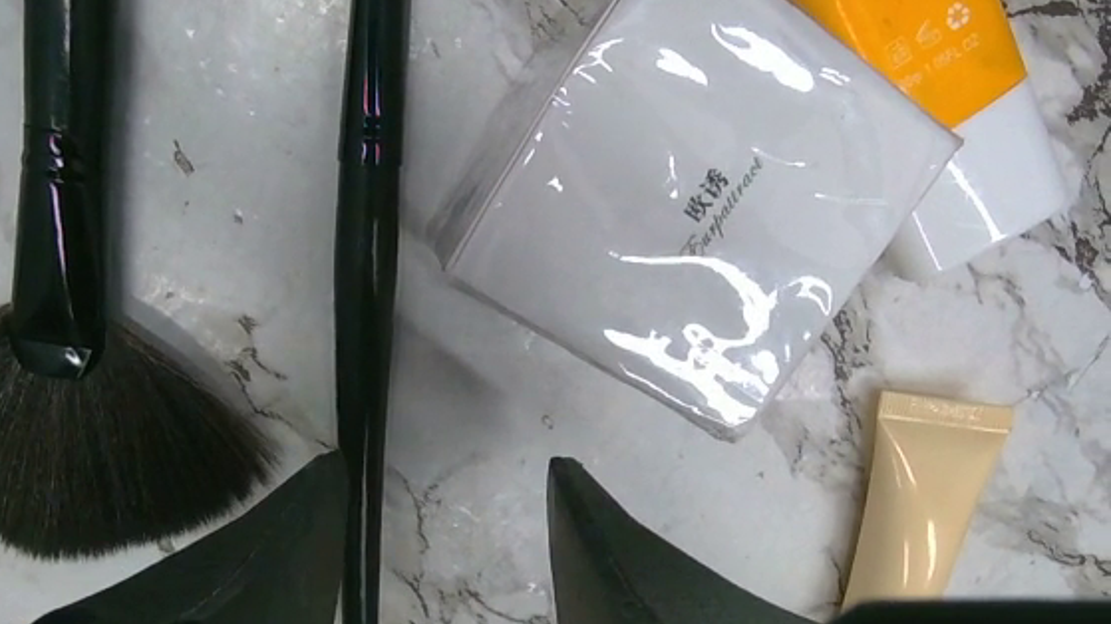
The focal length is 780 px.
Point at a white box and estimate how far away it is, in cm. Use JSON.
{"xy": [694, 227], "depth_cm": 11.2}
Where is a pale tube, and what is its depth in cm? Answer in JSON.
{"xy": [923, 485], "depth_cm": 17.4}
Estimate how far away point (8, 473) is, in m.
0.148
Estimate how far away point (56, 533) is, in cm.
15.2
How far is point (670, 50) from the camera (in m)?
0.105
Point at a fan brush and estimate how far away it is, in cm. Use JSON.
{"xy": [58, 185], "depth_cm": 13.4}
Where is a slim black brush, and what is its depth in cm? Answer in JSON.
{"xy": [368, 289], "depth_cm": 15.0}
